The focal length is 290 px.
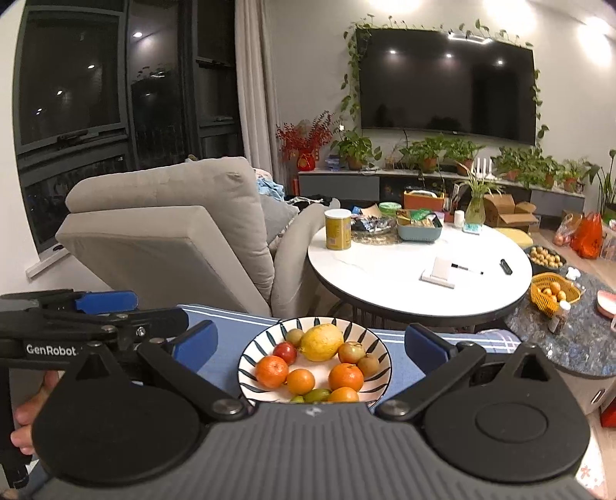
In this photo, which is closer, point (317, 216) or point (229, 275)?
point (229, 275)

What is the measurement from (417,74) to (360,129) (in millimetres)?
730

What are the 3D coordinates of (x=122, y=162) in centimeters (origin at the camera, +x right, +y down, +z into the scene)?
(-97.9, -48.6, 119.7)

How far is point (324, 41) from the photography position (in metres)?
1.995

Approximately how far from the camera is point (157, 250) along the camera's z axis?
1.597ft

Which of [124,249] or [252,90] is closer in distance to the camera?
[124,249]

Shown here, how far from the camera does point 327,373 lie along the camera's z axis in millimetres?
335

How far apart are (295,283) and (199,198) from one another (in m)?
0.415

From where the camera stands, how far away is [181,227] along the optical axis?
45.9 cm

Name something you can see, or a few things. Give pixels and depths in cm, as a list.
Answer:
- black marker (466, 269): 76.1 cm
- yellow tin (338, 229): 90.3 cm
- white notepad (439, 274): 70.7 cm
- blue striped cloth (223, 365): 35.6 cm

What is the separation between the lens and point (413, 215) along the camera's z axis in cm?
102.9

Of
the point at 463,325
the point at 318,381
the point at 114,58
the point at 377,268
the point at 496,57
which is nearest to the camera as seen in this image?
the point at 318,381

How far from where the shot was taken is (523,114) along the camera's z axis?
176.9 centimetres

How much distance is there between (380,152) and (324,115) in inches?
23.10

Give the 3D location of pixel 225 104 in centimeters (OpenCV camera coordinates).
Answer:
(-71.2, -125.7, 207.1)

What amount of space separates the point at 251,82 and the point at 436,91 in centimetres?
153.1

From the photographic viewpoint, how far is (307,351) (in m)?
0.337

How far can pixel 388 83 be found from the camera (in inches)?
79.71
